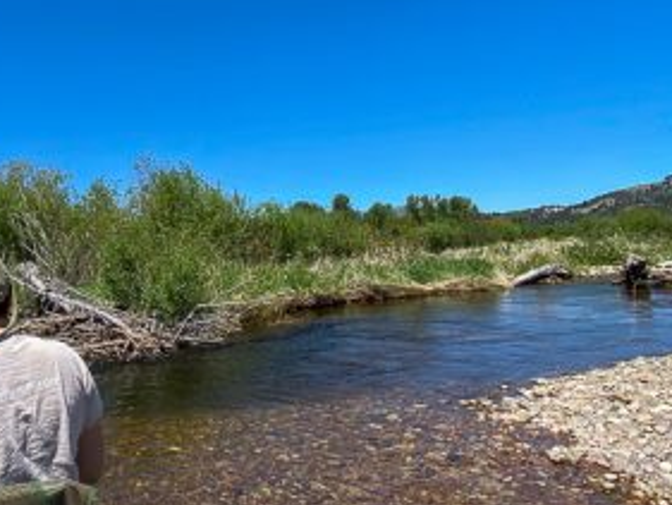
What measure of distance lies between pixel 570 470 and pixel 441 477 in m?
1.49

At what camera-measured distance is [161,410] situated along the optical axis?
1386 centimetres

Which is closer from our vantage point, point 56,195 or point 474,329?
point 474,329

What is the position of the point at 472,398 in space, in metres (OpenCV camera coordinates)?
(2.23, 2.54, 14.13)

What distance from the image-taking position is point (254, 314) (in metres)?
28.7

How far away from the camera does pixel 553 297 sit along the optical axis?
33.3 meters

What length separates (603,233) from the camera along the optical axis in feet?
242

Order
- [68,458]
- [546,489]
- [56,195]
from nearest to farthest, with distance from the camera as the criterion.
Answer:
[68,458], [546,489], [56,195]

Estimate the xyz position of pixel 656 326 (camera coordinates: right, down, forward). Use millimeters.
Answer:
(8780, 2019, 23781)

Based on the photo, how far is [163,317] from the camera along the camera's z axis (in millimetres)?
21832

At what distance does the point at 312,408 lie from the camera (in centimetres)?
1372

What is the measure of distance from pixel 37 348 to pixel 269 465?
306 inches

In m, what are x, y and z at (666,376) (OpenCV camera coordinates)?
(5.38, 2.05, 14.27)

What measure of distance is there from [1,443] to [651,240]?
7105 centimetres

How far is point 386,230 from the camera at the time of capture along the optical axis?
2410 inches

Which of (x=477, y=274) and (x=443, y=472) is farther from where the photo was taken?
(x=477, y=274)

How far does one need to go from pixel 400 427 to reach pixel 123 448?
14.1 ft

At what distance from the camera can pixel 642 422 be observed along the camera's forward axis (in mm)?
11367

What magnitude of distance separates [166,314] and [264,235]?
20753 millimetres

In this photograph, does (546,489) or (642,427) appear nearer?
(546,489)

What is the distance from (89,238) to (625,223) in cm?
6521

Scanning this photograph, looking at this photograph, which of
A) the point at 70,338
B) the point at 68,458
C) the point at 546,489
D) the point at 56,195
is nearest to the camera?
the point at 68,458

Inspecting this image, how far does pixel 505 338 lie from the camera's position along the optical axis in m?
21.9
